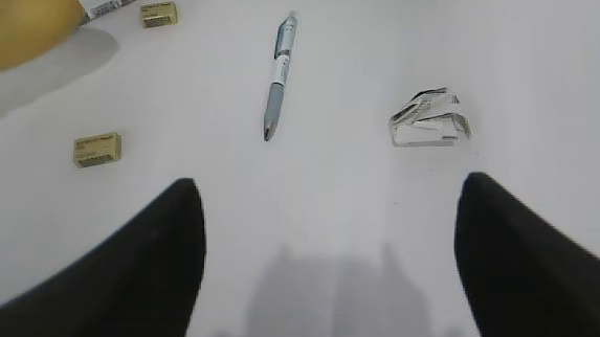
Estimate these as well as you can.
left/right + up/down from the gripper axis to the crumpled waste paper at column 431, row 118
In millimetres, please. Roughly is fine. 83 to the right, 103 down
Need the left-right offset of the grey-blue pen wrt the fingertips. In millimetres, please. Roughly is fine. 40 to the left
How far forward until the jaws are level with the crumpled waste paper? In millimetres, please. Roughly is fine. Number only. 262
